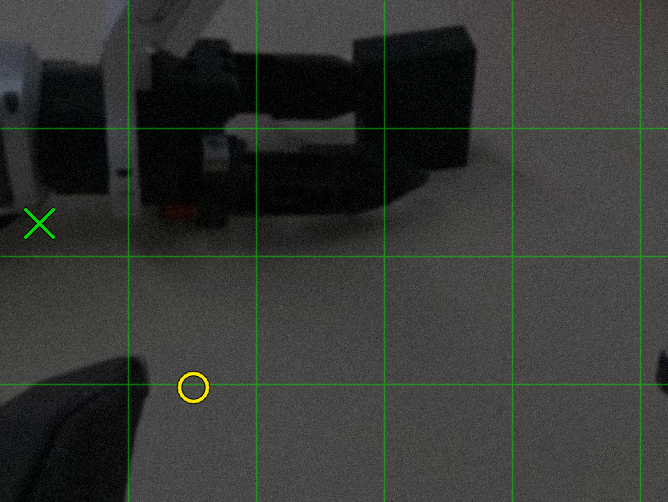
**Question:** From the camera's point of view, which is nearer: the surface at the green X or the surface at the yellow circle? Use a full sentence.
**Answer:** Comparing the surface at the green X with the surface at the yellow circle, the nearer to the camera is the surface at the yellow circle.

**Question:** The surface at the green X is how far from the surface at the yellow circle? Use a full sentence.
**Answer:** The direct distance between the surface at the yellow circle and the surface at the green X works out to 11.2 centimetres.

